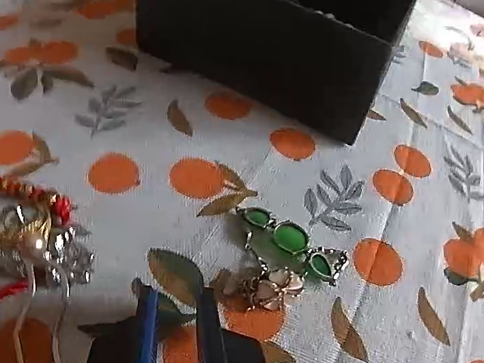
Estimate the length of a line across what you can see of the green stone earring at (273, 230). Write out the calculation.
Actual size ≈ 4.6 cm
Opposite edges: (235, 208), (340, 270)
Apparent size = √((340 − 235)² + (270 − 208)²) = 122 px
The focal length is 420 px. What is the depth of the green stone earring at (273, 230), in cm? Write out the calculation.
Distance from the camera = focal length × actual size ÷ apparent size = 420 × 4.6 ÷ 122 = 15.8 cm
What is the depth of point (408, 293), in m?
0.139
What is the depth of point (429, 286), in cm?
14.2
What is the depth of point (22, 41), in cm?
23.0
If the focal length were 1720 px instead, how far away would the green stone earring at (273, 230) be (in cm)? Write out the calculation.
Distance from the camera = focal length × actual size ÷ apparent size = 1720 × 4.6 ÷ 122 = 64.9 cm
